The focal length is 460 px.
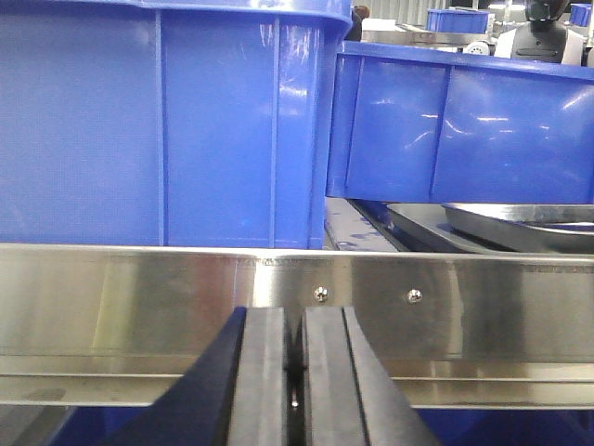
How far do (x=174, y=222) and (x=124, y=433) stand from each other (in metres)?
0.24

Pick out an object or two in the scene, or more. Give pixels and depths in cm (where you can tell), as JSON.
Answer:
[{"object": "steel rail", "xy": [464, 317], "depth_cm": 28.0}, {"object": "silver trays", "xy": [520, 224]}, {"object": "tall blue bin", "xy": [159, 121], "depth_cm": 28.3}]

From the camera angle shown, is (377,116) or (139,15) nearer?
(139,15)

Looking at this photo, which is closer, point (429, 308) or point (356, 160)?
point (429, 308)

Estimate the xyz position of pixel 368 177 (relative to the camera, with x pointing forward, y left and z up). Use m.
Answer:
(0.547, -0.098, 0.030)

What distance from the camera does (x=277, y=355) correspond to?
9.2cm

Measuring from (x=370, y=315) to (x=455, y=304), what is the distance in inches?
2.02

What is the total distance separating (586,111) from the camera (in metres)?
0.55

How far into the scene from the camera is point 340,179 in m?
0.55

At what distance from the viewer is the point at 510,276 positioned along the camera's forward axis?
281mm

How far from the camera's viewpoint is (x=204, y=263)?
27.0 centimetres

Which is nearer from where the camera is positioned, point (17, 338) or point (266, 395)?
point (266, 395)

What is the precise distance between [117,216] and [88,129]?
0.188ft

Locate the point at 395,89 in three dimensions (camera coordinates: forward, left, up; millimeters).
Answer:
(520, -123, 128)

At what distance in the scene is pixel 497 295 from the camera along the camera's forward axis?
28.0 cm

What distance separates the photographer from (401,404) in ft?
0.26

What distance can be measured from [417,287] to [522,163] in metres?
0.36

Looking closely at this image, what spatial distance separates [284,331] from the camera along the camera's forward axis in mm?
100
